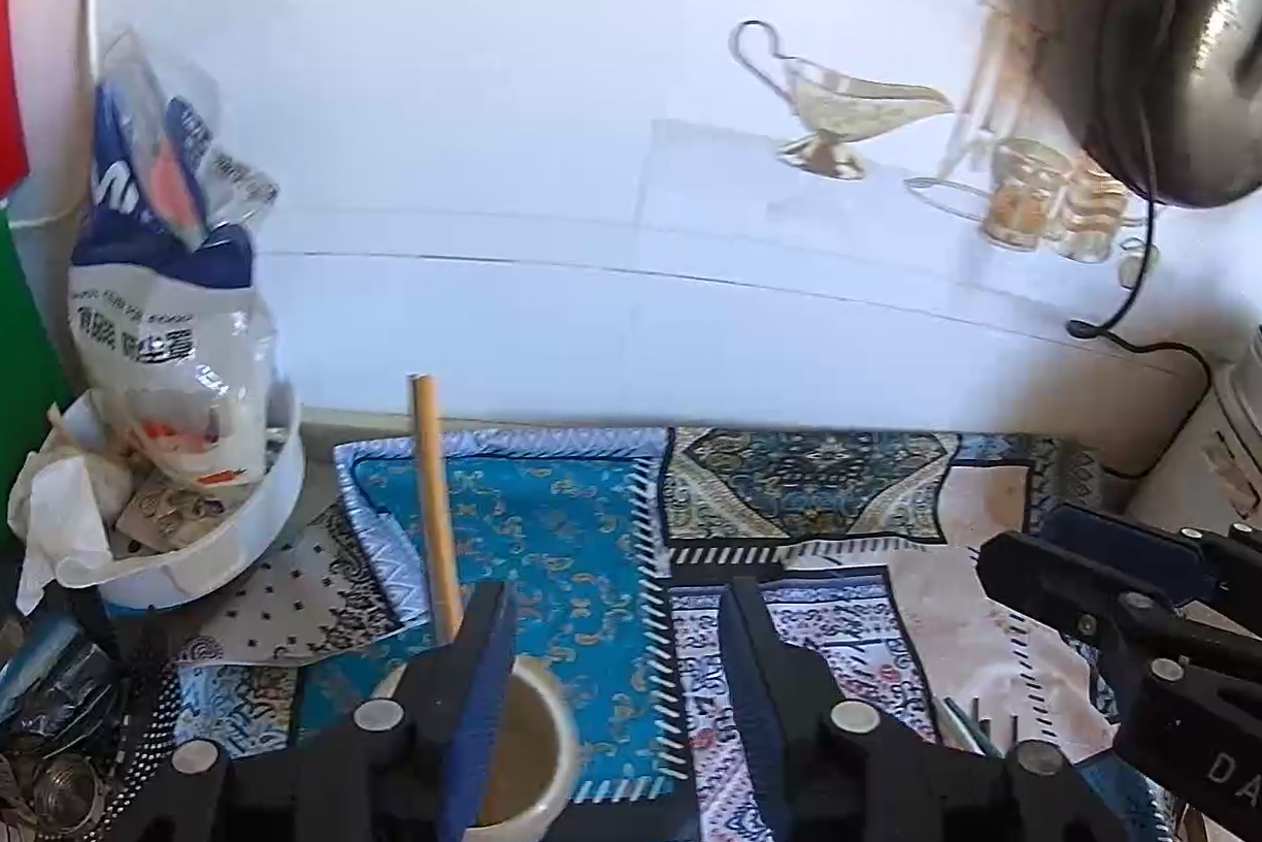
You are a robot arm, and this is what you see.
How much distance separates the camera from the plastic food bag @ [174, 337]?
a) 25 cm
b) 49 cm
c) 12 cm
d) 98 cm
a)
